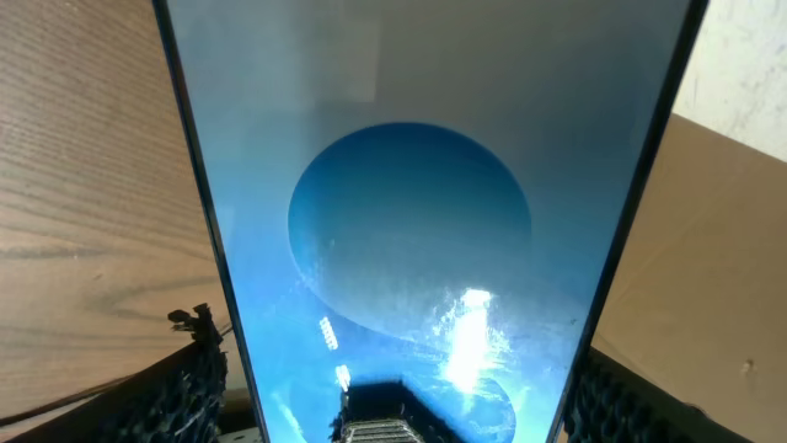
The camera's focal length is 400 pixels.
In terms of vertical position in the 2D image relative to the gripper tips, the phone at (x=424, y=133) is further up.
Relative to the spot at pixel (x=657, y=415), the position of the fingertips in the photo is higher.
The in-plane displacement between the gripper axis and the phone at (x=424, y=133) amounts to 0.01 m right and 0.06 m up.
